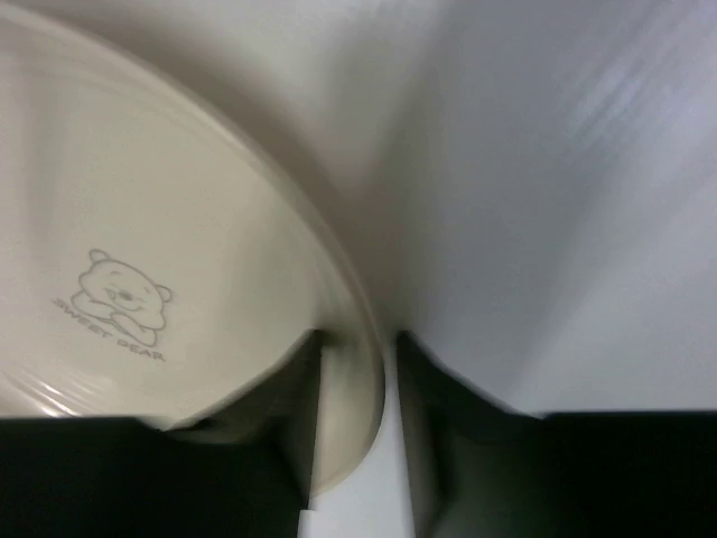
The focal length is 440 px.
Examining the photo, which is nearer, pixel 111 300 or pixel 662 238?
pixel 662 238

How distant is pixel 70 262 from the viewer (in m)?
0.149

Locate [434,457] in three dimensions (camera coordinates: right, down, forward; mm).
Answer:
(10, 26, 62)

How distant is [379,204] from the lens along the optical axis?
4.73 inches

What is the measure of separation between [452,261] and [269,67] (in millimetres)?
69

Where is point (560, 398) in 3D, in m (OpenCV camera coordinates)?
(0.066, 0.042, 0.148)

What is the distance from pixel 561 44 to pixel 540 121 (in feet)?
0.052

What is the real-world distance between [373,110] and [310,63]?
0.018 m

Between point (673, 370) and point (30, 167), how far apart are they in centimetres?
20.3

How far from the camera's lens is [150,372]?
17.7 centimetres

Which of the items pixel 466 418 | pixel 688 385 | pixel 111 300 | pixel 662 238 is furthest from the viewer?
pixel 111 300

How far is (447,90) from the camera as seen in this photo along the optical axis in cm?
10.0

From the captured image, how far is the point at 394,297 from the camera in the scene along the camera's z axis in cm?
13.7

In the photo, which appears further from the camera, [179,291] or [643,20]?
[179,291]

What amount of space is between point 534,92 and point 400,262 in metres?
0.056

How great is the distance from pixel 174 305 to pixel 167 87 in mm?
74

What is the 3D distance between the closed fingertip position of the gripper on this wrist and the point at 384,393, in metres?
0.025

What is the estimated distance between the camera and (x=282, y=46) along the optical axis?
0.101 metres

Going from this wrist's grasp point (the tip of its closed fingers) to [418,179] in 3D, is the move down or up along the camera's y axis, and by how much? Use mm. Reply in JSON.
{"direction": "up", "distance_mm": 46}

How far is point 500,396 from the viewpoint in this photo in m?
0.153

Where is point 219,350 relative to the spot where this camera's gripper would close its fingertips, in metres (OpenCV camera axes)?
(-0.051, 0.006, 0.012)

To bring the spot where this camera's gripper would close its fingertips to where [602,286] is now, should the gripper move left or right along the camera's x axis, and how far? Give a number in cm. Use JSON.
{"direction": "right", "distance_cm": 6.8}

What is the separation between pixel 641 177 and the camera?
103mm

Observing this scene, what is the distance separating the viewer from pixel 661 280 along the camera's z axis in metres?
0.117

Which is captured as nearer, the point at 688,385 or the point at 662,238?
the point at 662,238

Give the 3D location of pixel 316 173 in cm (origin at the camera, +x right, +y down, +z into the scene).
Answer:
(-1.3, -2.7, 11.7)

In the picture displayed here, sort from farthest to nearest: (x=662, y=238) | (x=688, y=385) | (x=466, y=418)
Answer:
(x=688, y=385), (x=662, y=238), (x=466, y=418)
